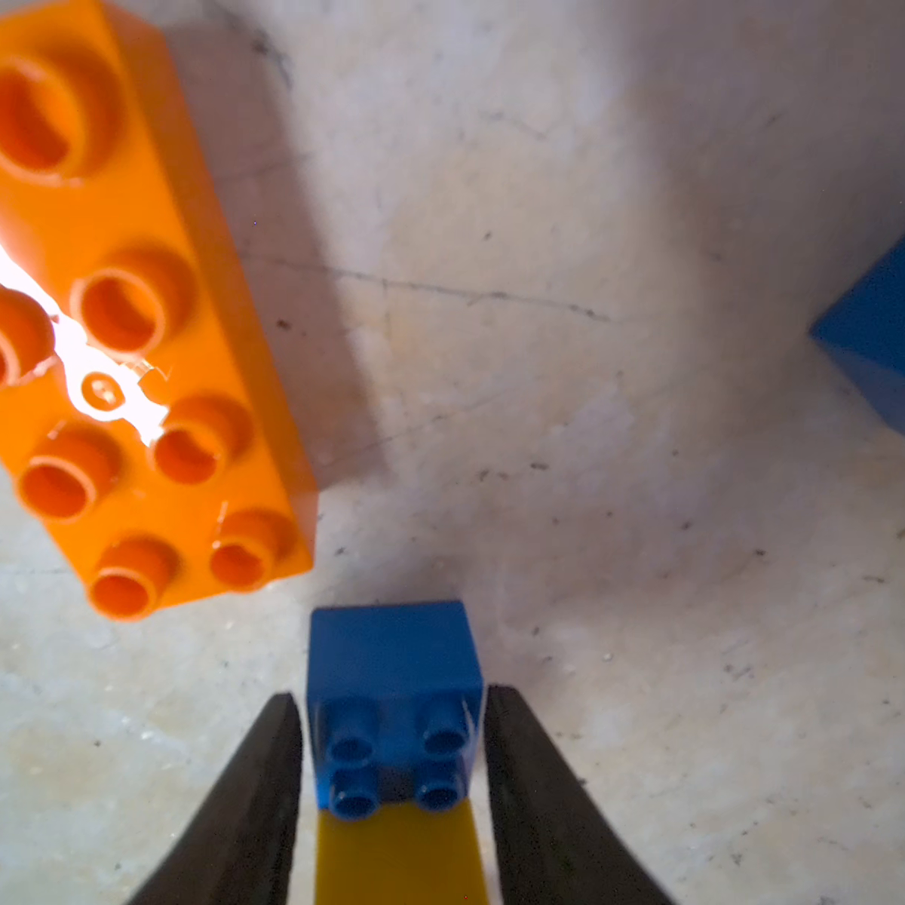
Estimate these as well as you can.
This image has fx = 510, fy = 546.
Operator here: in the gripper camera, should I jog up or down to aim at the small blue brick at x=395, y=680?
[A] up
[B] down

A

